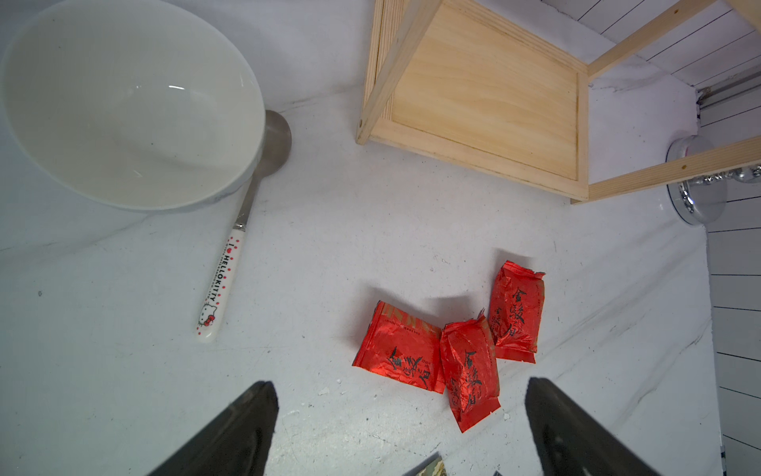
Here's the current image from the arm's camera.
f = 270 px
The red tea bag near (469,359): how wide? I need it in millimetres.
51 millimeters

